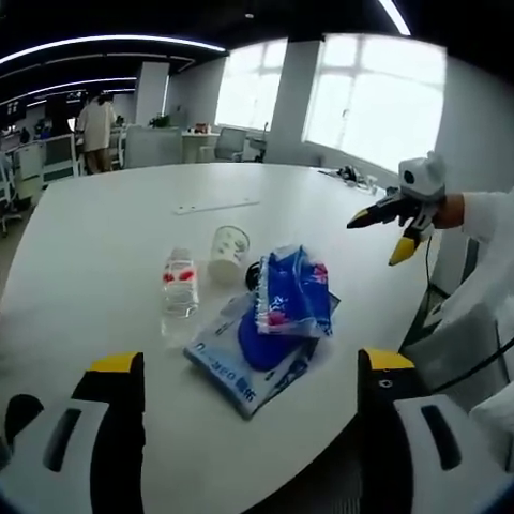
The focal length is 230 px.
Operator: Could you estimate how far the upright blue tissue pack at x=293, y=291 is from the camera in cm?
Robot: 29.4 centimetres from the camera.
Operator: I want the one farther from the camera, the white table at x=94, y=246 or the thin white strip.
Robot: The thin white strip is deeper.
Operator: What's the end-to-end length of the paper cup in cm?
Robot: It measures roughly 10.4 centimetres.
Operator: Looking at the paper cup, how wide is it in cm?
Robot: 5.9 centimetres or so.
Operator: camera to the flat blue pack at x=242, y=362 distance pls
(in cm)
Robot: It's about 24.4 centimetres away.
